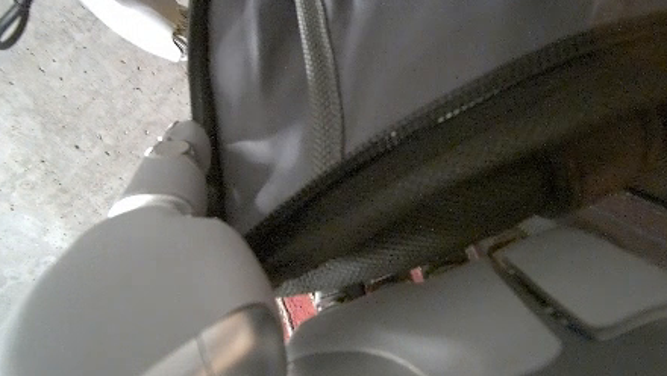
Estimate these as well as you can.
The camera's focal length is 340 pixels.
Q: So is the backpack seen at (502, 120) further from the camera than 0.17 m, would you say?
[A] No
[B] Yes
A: [A]
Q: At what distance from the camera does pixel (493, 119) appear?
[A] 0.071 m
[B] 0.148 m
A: [A]
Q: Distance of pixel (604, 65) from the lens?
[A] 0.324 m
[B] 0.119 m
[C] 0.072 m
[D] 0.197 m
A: [C]
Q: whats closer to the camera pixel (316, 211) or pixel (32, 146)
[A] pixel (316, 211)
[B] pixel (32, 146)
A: [A]
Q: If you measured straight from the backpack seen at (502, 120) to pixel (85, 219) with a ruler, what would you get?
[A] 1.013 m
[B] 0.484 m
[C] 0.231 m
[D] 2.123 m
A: [A]
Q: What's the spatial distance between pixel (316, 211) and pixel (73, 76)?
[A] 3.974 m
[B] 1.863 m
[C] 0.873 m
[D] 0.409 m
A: [C]
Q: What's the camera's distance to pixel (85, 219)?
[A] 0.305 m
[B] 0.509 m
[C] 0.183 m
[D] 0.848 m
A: [D]
